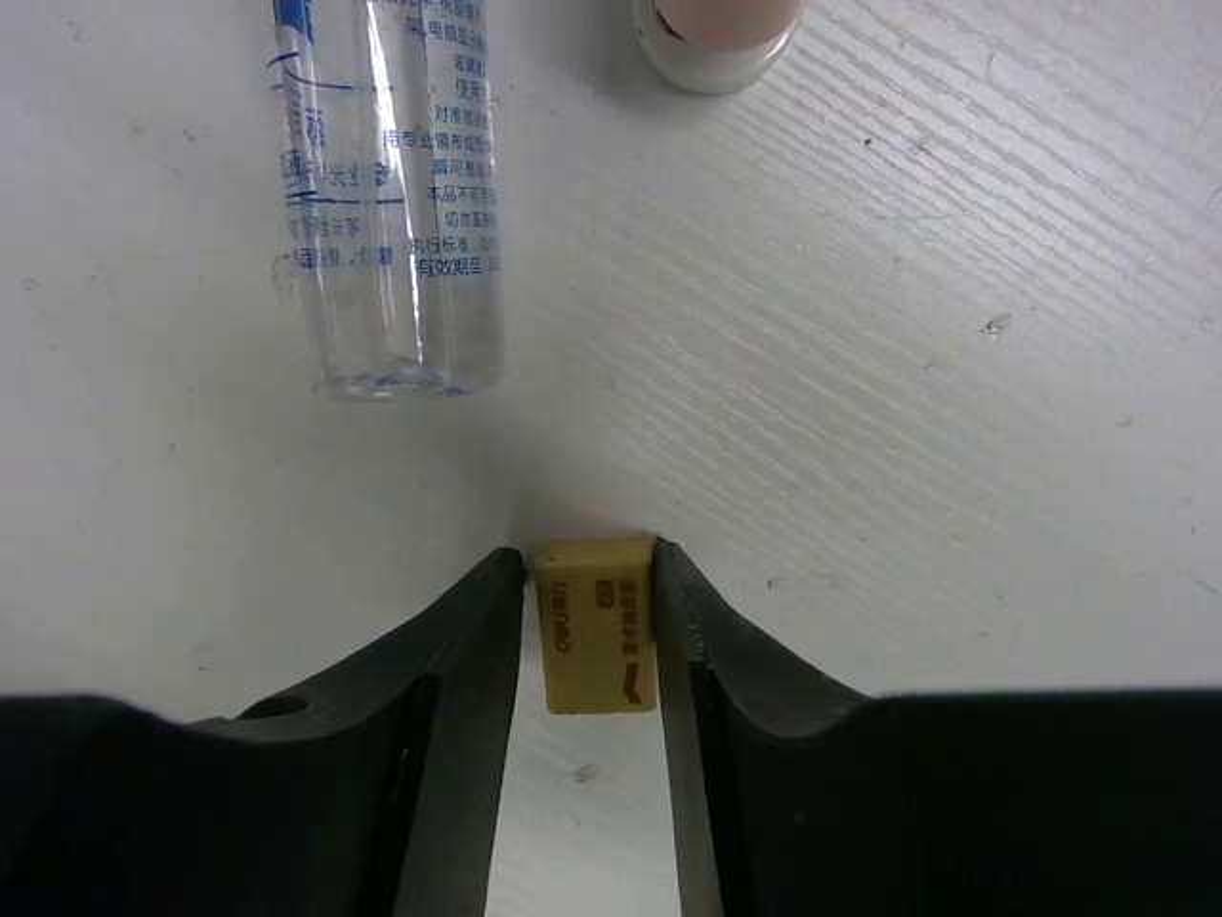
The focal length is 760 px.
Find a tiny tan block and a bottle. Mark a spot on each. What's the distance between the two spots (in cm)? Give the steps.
Tiny tan block: pixel (596, 597), depth ≈ 14.0 cm
Bottle: pixel (388, 163), depth ≈ 12.5 cm
Difference in the image plane ≈ 8.2 cm
Depth difference = 14.0 − 12.5 = 1.5 cm
Distance = √(difference in the image plane² + depth difference²) = √(8.2² + 1.5²) = 8.3 cm
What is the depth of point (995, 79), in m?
0.124
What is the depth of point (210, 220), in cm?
13.4
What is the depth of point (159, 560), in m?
0.153
